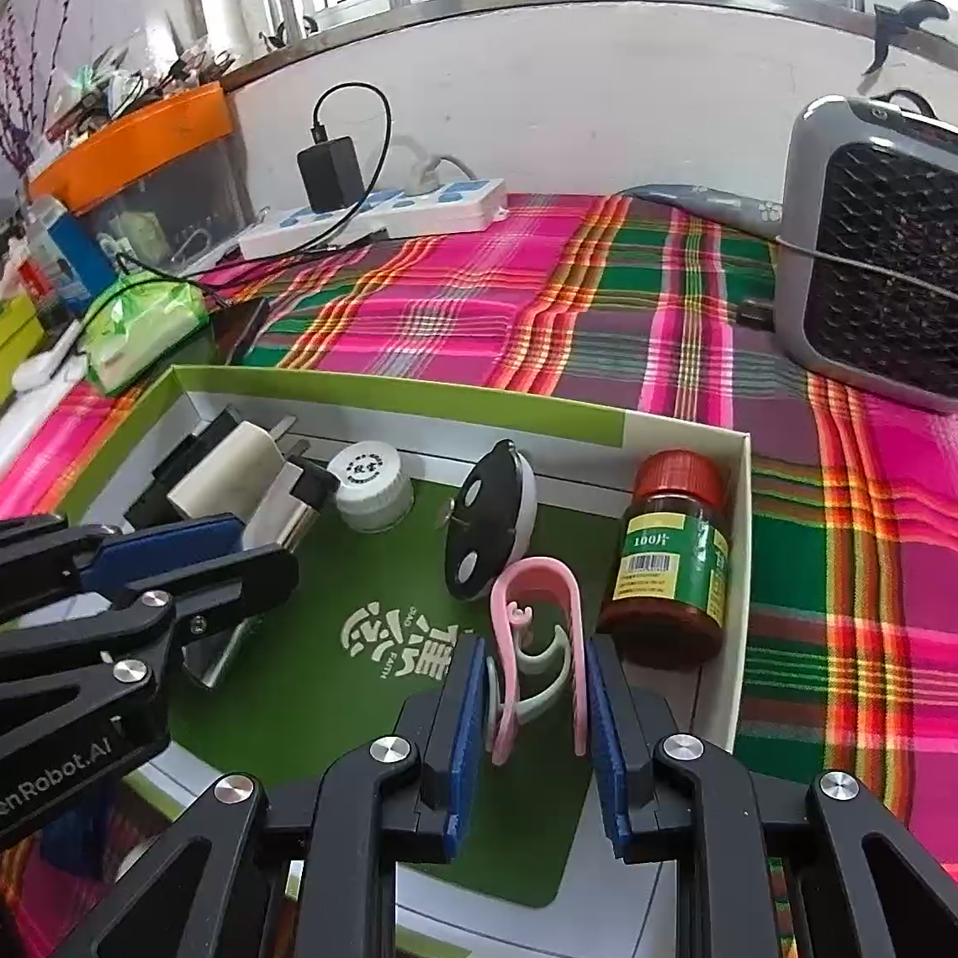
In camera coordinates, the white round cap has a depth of 6.1 in.
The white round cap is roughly 0.9 in across.
